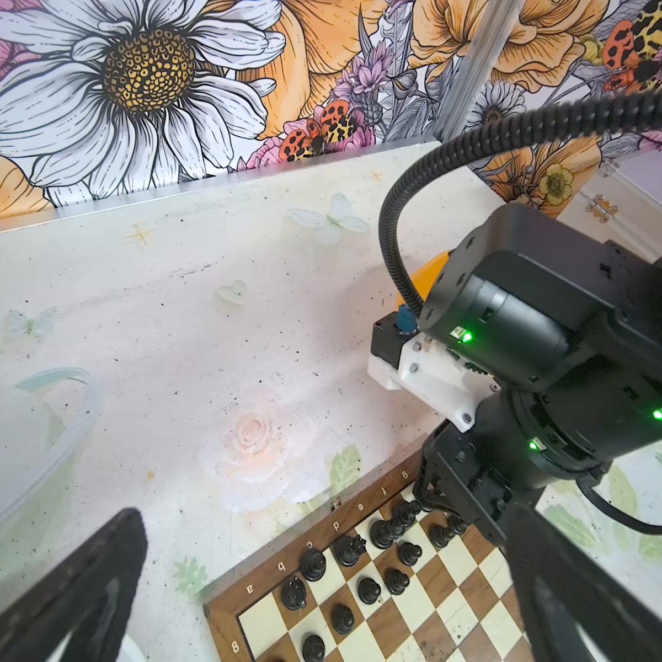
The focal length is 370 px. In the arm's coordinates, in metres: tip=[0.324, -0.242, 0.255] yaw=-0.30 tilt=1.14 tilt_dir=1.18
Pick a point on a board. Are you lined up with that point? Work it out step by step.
Board: at (453, 619)
Going straight down, the gripper lands at: (264, 598)
Offset right in the image ≈ 0.146 m
Offset up in the image ≈ -0.011 m
Image right, in the arm's axes = (cos(yaw), sin(yaw)) = (cos(-0.30), sin(-0.30)) = (0.955, -0.296)
Image up, in the arm's axes = (-sin(yaw), cos(yaw)) = (0.296, 0.955)
Move = offset right * image right + offset up * image up = 0.146 * (0.955, -0.296) + (-0.011) * (0.296, 0.955) = (0.136, -0.054) m
New position = tip + move = (0.324, -0.242) + (0.136, -0.054) = (0.460, -0.296) m
Length of the move = sqrt(0.136^2 + (-0.054)^2) = 0.146 m
Lined up (within 0.02 m)? 0.146 >= 0.02, so no
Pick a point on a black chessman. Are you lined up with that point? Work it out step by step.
Black chessman: at (292, 594)
Going straight down, the gripper lands at: (264, 598)
Offset right in the image ≈ 0.019 m
Offset up in the image ≈ 0.002 m
Image right, in the arm's axes = (cos(yaw), sin(yaw)) = (cos(-0.30), sin(-0.30)) = (0.955, -0.296)
Image up, in the arm's axes = (-sin(yaw), cos(yaw)) = (0.296, 0.955)
Move = offset right * image right + offset up * image up = 0.019 * (0.955, -0.296) + 0.002 * (0.296, 0.955) = (0.019, -0.004) m
New position = tip + move = (0.324, -0.242) + (0.019, -0.004) = (0.343, -0.246) m
Length of the move = sqrt(0.019^2 + (-0.004)^2) = 0.019 m
Lined up (within 0.02 m)? 0.019 < 0.02, so yes
